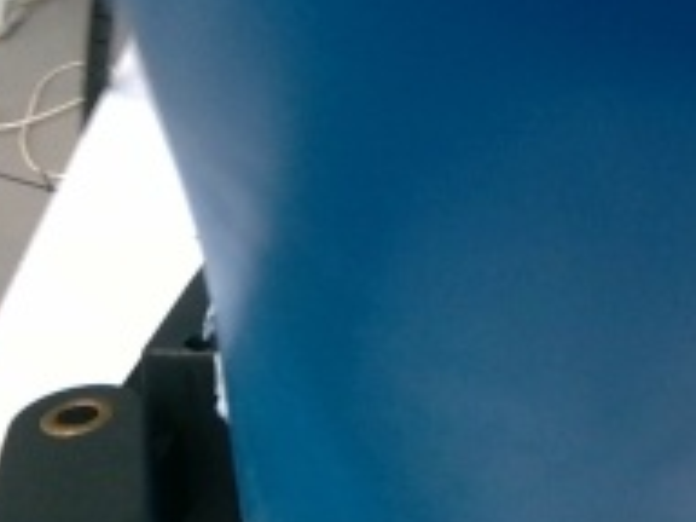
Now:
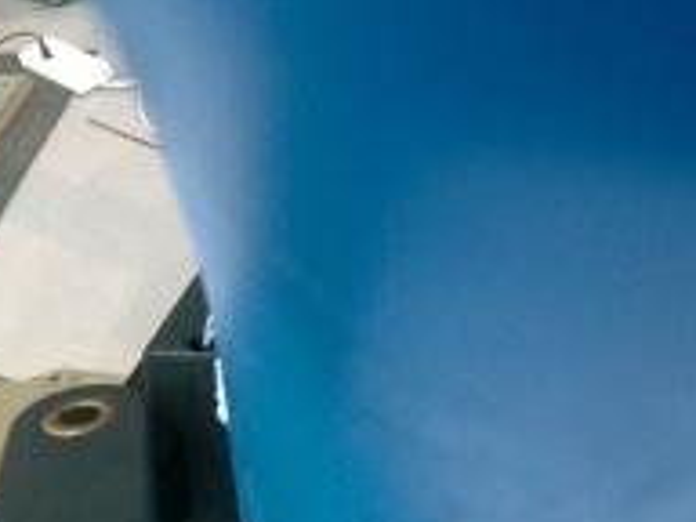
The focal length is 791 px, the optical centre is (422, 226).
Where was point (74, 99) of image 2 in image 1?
out of view
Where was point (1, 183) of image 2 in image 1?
out of view
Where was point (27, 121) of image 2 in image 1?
out of view
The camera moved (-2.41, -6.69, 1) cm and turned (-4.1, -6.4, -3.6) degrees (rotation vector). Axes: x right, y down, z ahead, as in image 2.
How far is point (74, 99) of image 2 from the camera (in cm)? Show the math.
Same point in image 1: out of view, so can't triangulate
Depth ≈ 166.2 cm
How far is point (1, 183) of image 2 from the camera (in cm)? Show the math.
Same point in image 1: out of view, so can't triangulate
Depth ≈ 145.9 cm
